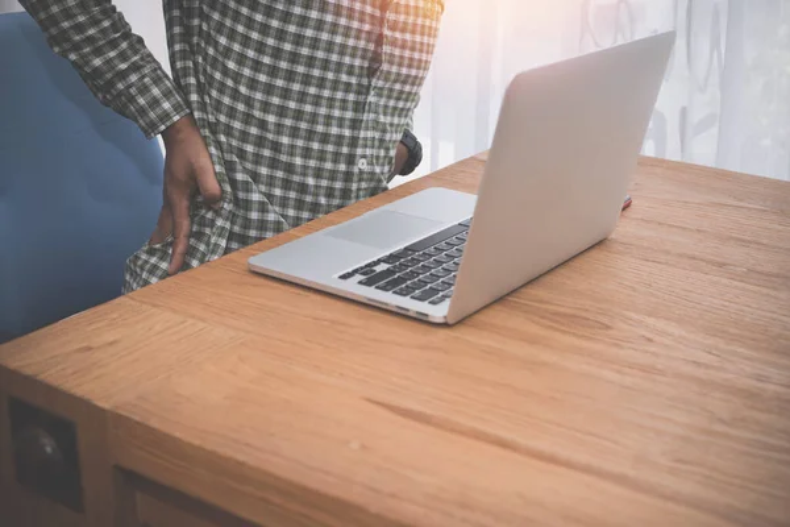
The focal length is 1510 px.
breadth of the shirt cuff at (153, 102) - 0.06 m
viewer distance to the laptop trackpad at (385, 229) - 1.45 m
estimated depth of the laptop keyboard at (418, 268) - 1.35 m
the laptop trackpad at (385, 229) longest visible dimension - 0.11 m
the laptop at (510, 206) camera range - 1.26 m
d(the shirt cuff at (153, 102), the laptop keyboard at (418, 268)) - 0.43 m
